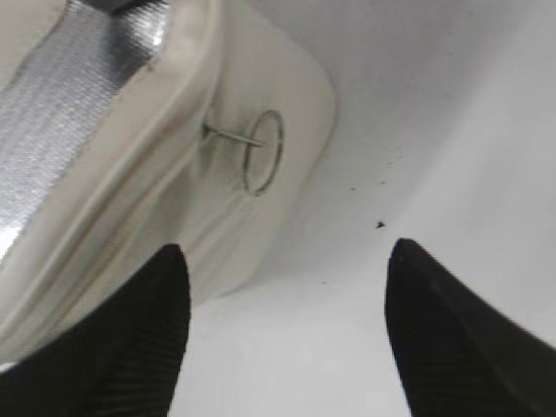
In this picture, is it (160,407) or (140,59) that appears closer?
(160,407)

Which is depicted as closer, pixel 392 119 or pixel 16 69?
pixel 16 69

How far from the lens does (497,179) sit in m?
0.199

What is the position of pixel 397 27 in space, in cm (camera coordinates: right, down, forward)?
(5.3, -8.1, 21.7)

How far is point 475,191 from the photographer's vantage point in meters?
0.203

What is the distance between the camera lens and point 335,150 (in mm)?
227

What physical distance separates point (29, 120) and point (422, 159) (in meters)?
0.150

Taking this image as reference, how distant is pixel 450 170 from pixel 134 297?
0.504ft

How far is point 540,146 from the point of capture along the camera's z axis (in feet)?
0.633

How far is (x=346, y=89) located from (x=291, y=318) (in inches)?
4.32

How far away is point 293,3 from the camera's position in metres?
0.243

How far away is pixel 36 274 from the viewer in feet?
0.394

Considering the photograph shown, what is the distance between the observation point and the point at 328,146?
22.9cm

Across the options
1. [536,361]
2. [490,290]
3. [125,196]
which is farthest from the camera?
[490,290]

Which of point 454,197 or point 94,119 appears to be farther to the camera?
point 454,197

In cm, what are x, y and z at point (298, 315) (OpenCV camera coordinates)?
(0.9, 5.0, 23.4)

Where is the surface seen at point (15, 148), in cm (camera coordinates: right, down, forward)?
(-7.2, -1.7, 14.0)

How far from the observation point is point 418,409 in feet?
0.332

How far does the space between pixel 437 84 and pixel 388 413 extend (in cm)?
14.2

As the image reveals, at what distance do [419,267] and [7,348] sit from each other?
0.325ft

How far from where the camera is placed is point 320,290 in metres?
0.230

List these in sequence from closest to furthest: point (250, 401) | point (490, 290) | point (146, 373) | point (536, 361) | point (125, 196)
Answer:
point (536, 361) < point (146, 373) < point (125, 196) < point (490, 290) < point (250, 401)

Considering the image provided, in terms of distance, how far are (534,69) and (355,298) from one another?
4.74 inches
